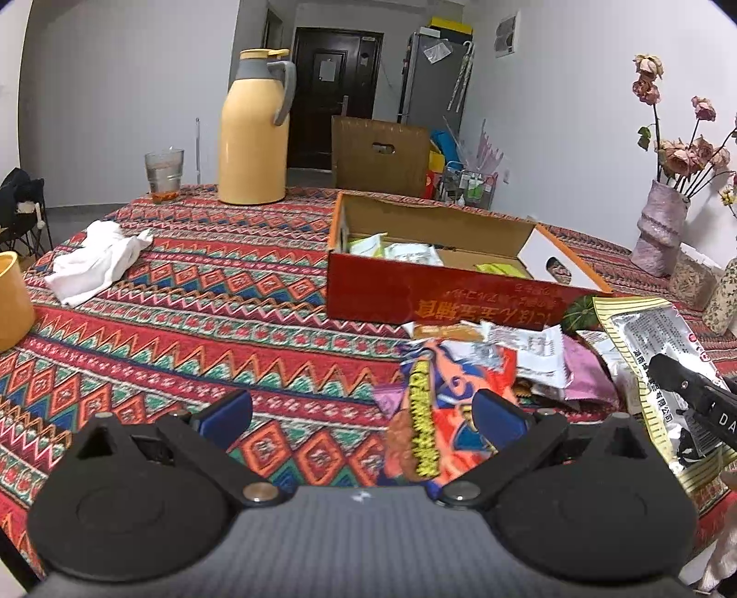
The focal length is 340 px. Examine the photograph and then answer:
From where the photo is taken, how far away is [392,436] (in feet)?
0.554

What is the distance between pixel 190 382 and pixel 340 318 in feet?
0.501

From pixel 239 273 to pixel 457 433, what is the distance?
308mm

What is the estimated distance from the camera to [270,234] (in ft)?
1.614

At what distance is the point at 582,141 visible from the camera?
1.105 m

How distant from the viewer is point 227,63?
2.021 metres

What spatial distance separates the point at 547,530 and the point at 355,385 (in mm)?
222

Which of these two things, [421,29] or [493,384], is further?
[421,29]

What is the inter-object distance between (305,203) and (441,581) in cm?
67.4

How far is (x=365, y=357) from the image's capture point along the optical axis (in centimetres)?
29.1

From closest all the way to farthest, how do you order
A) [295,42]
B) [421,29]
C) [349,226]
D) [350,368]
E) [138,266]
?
[350,368] → [138,266] → [349,226] → [421,29] → [295,42]

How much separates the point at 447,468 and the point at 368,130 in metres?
1.236

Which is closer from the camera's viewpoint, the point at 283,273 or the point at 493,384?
the point at 493,384

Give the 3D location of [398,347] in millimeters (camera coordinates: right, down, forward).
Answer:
(32, 36, 308)

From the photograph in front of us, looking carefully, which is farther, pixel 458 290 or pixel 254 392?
pixel 458 290

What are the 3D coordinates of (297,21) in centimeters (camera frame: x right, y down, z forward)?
(-87.2, -382.9, 336.5)

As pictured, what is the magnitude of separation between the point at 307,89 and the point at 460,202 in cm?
329.1

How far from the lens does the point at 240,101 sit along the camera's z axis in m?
0.511

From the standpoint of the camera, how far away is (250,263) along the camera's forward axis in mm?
410

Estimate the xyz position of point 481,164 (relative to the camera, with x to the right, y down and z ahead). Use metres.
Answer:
(0.856, -1.030, 2.233)

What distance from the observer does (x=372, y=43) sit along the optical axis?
11.903 feet

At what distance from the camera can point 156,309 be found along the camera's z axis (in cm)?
30.4

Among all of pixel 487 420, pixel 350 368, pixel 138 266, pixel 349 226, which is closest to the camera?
pixel 487 420
